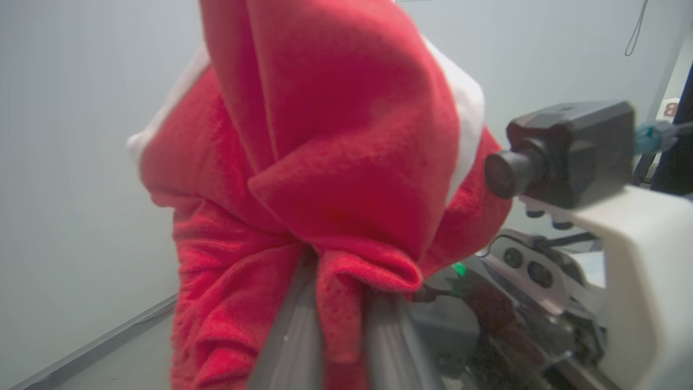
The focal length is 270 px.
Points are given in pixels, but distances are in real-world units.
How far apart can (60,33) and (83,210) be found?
31.3 centimetres

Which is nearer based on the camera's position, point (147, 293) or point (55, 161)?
point (55, 161)

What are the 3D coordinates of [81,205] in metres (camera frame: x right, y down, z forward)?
(-0.504, 0.035, 0.484)

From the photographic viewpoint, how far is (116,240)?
0.556 metres

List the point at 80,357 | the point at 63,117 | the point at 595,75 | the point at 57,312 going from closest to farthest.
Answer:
the point at 63,117, the point at 57,312, the point at 80,357, the point at 595,75

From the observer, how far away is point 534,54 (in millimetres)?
727

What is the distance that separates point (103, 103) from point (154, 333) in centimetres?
57.6

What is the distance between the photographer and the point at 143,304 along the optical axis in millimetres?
645

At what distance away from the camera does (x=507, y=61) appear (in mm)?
713

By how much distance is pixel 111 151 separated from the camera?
20.08 inches

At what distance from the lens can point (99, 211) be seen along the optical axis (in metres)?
0.516

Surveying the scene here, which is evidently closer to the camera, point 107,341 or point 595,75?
point 107,341

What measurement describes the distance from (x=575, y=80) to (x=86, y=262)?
134.2 cm

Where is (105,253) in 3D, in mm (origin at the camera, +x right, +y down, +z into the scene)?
(-510, 143, 542)

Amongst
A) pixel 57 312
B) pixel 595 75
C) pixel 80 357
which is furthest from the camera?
pixel 595 75

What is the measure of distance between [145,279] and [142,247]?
9.0cm

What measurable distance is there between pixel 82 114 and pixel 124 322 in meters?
0.486

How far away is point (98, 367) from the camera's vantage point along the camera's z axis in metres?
0.555

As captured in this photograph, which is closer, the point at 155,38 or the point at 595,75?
the point at 155,38

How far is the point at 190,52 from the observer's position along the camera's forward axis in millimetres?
599

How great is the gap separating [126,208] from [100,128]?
17.8 centimetres

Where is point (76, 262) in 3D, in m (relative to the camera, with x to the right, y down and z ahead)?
(-0.531, 0.150, 0.497)

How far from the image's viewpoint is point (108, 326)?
577 millimetres
